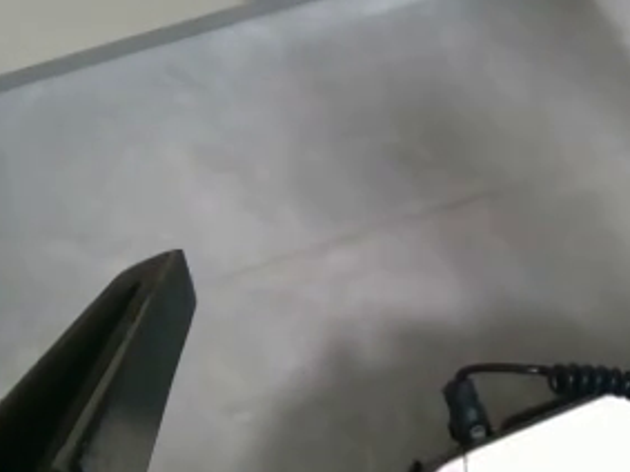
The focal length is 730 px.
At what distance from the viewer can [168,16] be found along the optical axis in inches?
25.34

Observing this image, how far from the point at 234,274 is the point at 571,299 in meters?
0.34

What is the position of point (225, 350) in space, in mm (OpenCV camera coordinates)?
(-85, 112, 717)

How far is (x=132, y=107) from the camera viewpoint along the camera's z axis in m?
0.75

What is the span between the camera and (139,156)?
74.0 centimetres

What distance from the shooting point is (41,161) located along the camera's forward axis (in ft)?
2.42

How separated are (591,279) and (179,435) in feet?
1.46

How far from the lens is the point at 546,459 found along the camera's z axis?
0.47 metres

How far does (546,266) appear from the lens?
2.405 ft

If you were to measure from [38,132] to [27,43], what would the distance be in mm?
137

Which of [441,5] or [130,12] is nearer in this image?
[130,12]

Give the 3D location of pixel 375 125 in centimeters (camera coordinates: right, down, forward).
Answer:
(6.3, -11.1, 75.1)

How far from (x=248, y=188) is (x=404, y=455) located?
30.6 centimetres

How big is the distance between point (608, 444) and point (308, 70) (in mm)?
469

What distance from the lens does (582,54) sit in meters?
0.77

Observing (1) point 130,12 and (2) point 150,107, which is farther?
(2) point 150,107

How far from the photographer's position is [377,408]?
0.71m

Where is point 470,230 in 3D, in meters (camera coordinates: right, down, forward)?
(0.160, -0.006, 0.738)

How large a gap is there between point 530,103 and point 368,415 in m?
0.37

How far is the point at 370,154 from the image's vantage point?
747 millimetres
